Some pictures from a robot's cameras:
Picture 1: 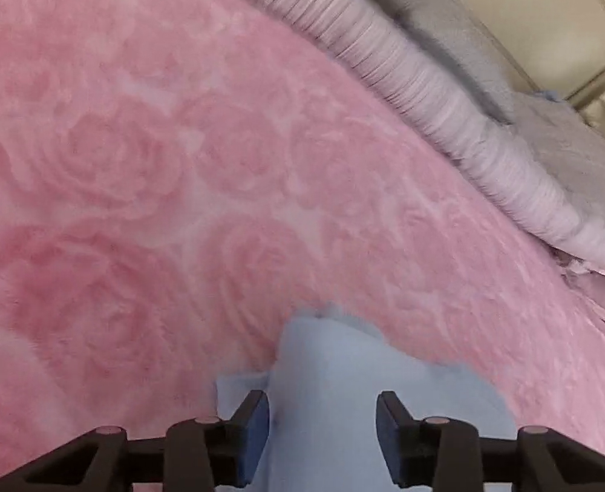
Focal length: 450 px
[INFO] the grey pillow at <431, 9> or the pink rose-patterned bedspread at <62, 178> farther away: the grey pillow
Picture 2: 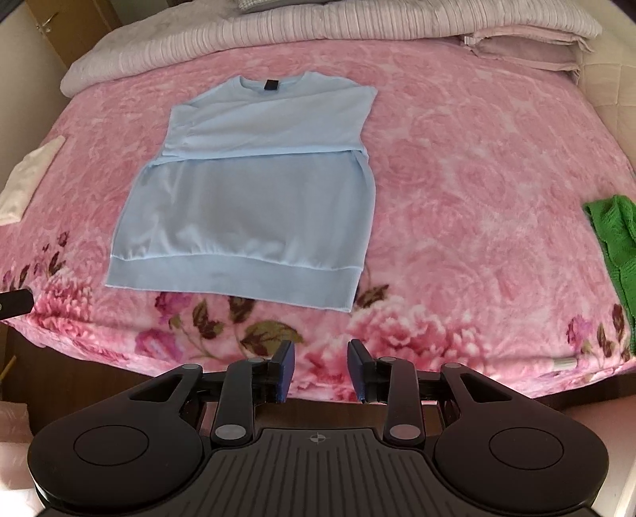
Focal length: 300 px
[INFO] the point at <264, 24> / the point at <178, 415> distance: 895 mm
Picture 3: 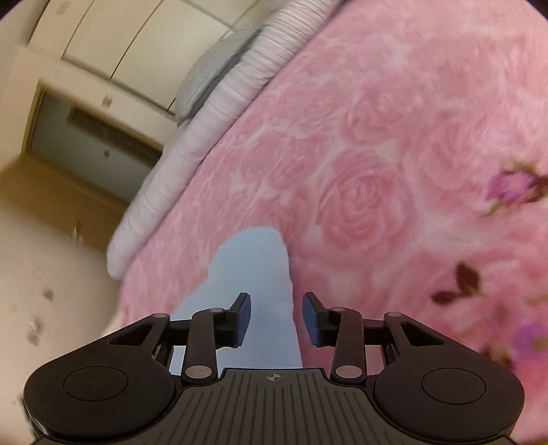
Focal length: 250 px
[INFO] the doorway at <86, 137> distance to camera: 2498 mm
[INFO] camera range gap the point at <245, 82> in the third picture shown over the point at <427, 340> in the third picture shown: 507 mm
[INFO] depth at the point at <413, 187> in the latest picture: 161 mm
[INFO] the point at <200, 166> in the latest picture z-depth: 732 mm
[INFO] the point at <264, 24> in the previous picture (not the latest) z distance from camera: 583 mm
